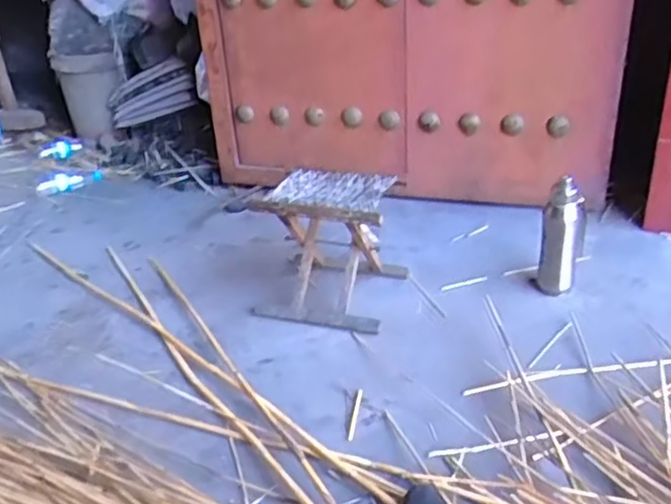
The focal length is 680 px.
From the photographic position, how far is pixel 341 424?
124.7 centimetres

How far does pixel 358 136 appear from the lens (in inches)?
81.17

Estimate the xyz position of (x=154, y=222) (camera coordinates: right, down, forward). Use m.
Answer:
(-0.553, -0.091, 2.069)

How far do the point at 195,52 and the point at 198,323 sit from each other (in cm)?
118.5

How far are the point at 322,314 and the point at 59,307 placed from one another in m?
0.668

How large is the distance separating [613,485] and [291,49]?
1474 mm

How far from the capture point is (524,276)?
1.640m

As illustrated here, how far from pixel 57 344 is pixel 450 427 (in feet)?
2.960

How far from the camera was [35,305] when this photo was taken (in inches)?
66.58

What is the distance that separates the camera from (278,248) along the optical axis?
181.3 cm

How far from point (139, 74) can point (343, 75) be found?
0.895 meters

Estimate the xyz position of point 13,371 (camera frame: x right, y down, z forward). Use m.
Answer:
(-0.685, 0.255, 1.438)

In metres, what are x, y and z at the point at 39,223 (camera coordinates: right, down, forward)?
(-0.939, -0.091, 2.141)

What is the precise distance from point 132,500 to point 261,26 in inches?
55.81

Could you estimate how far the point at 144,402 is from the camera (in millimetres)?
1325

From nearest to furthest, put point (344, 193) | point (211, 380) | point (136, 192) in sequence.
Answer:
point (211, 380) → point (344, 193) → point (136, 192)

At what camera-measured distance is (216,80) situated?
208.9 centimetres

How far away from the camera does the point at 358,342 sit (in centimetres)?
146.3

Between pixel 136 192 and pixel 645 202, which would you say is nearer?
pixel 645 202

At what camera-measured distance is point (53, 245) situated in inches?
77.96

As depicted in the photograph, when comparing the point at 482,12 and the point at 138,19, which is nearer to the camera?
the point at 482,12

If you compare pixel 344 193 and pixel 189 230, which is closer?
pixel 344 193

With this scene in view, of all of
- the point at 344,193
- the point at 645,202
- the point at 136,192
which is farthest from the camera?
the point at 136,192
